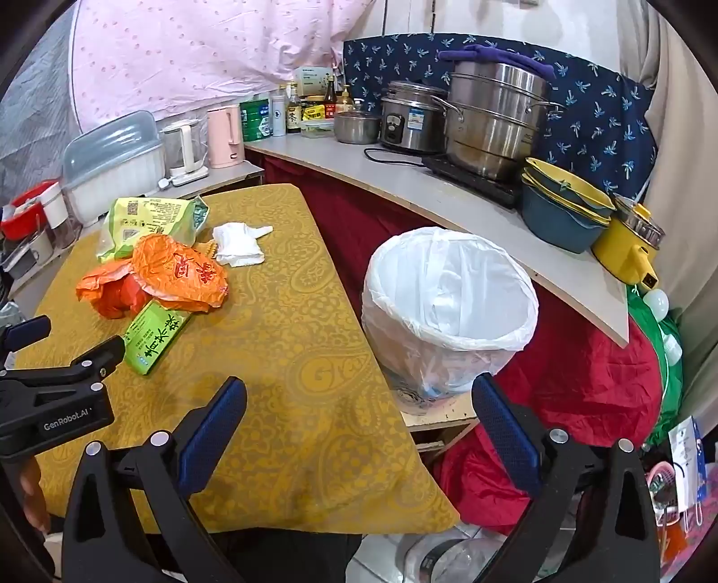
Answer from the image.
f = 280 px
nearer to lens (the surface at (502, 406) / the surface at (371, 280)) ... the surface at (502, 406)
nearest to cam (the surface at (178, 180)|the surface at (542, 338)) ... the surface at (542, 338)
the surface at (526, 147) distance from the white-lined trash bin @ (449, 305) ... 446mm
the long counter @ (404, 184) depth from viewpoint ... 603mm
